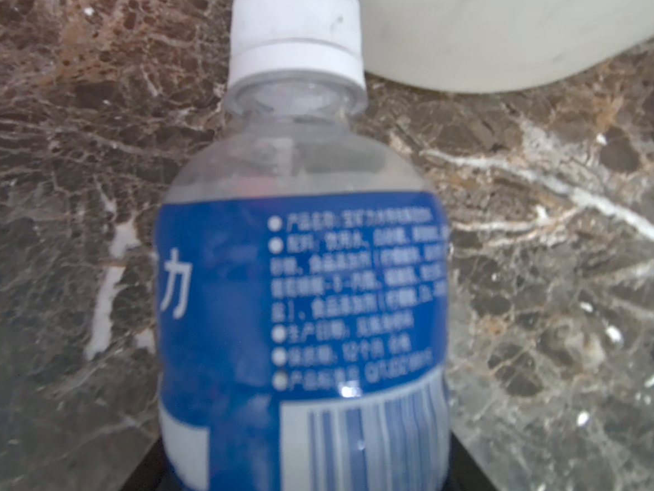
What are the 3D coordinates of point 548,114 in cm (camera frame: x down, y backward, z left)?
(-4.5, -13.8, -8.0)

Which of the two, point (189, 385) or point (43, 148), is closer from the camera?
point (189, 385)

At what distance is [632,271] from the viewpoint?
0.142 meters

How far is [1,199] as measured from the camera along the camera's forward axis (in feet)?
0.347

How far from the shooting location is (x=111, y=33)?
0.367 ft

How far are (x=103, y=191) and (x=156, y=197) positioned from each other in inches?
0.64

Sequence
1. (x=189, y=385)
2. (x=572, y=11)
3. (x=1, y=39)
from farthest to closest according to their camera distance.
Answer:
1. (x=1, y=39)
2. (x=572, y=11)
3. (x=189, y=385)

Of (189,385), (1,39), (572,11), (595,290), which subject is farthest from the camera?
(595,290)

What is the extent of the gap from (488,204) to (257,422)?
10.9 centimetres

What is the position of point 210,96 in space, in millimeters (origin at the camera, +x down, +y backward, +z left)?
(-46, -117, 39)

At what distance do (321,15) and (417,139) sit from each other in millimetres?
68

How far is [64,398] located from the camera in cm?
10.8

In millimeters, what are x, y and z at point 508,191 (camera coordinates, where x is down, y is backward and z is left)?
(-18, -134, -63)

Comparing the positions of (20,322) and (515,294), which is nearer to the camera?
(20,322)

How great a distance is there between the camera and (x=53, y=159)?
10.8 cm

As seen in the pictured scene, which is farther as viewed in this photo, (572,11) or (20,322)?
(20,322)

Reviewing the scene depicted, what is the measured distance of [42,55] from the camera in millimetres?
108

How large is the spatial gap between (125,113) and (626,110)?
0.179m

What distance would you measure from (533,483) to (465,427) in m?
0.028

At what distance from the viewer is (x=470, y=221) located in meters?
0.132

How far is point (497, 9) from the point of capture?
80 mm

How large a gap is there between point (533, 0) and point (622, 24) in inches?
1.10

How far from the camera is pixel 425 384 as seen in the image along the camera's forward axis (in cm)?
6.1
